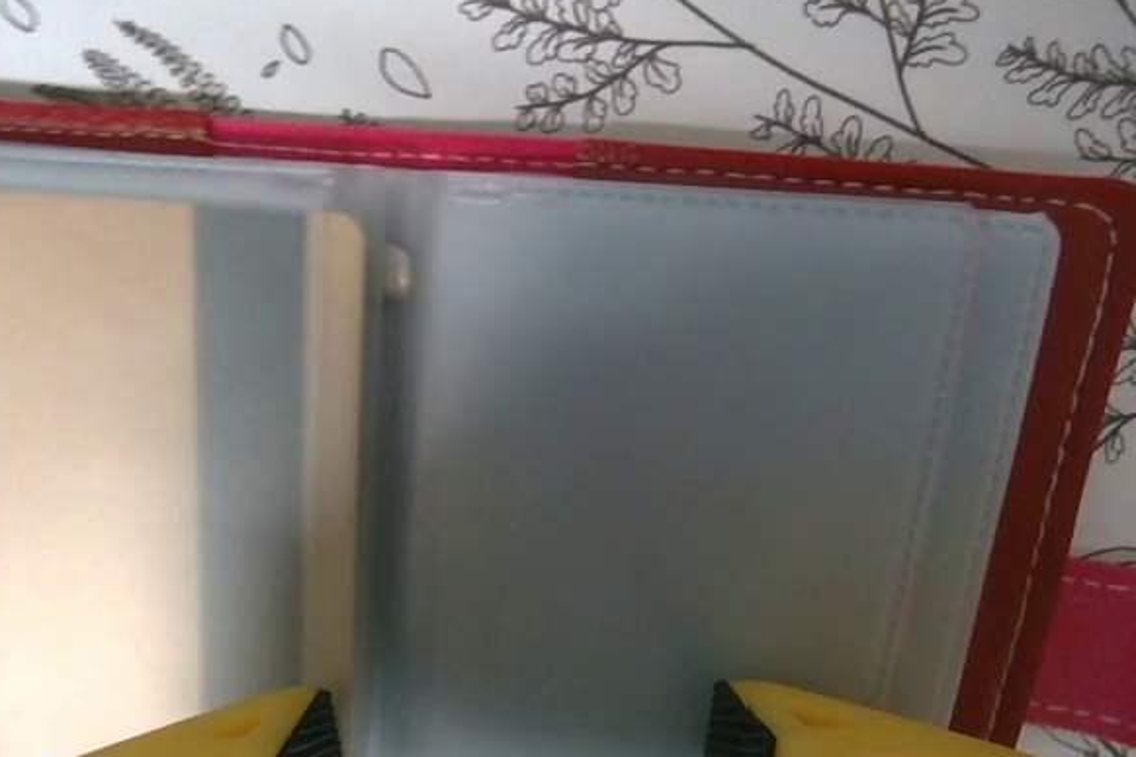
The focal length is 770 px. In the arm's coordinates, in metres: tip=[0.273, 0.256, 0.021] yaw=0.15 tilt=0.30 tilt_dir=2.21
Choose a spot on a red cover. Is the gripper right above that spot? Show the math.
Red cover: pixel (1093, 212)
Where the gripper would land: (525, 718)
Error right in the image ~ 0.060 m
Error up in the image ~ 0.059 m
Image right, in the arm's axes = (cos(yaw), sin(yaw)) = (cos(0.15), sin(0.15)) = (0.989, 0.149)
Image up, in the arm's axes = (-sin(yaw), cos(yaw)) = (-0.149, 0.989)
Move = error right * image right + error up * image up = 0.060 * (0.989, 0.149) + 0.059 * (-0.149, 0.989) = (0.051, 0.067) m
Goal = tip + move = (0.273, 0.256) + (0.051, 0.067) = (0.324, 0.323) m
Length of the move = sqrt(0.051**2 + 0.067**2) = 0.084 m
Lined up (within 0.02 m)? 0.084 >= 0.02, so no
